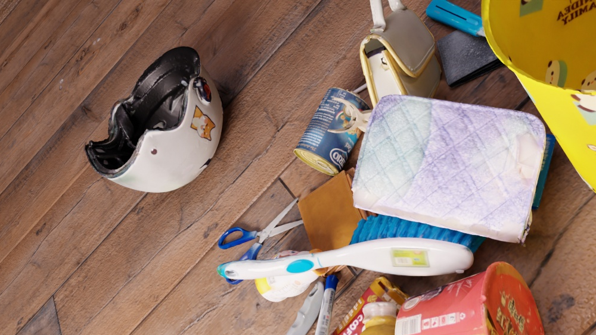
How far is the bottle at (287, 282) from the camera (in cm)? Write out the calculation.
Edge pixels: (259, 294), (315, 272)
Real size parallel to the image plane ≈ 8.1 cm
Apparent size = √((315 - 259)² + (294 - 272)²) = 60 px
Focal length ≈ 550 px
Depth = focal length × real size / apparent size = 550 × 8.1 / 60 = 74.2 cm
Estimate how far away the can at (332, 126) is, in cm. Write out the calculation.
Edge pixels: (356, 93), (313, 168)
Real size parallel to the image plane ≈ 12.7 cm
Apparent size = √((356 - 313)² + (168 - 93)²) = 86 px
Depth = focal length × real size / apparent size = 550 × 12.7 / 86 = 81.2 cm
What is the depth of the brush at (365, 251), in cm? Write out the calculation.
Edge pixels: (221, 264), (474, 259)
Real size parallel to the image plane ≈ 30.4 cm
Apparent size = √((474 - 221)² + (264 - 259)²) = 253 px
Depth = focal length × real size / apparent size = 550 × 30.4 / 253 = 66.1 cm
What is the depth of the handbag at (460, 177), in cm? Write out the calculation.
Edge pixels: (361, 145), (537, 180)
Real size parallel to the image plane ≈ 19.7 cm
Apparent size = √((537 - 361)² + (180 - 145)²) = 179 px
Depth = focal length × real size / apparent size = 550 × 19.7 / 179 = 60.5 cm
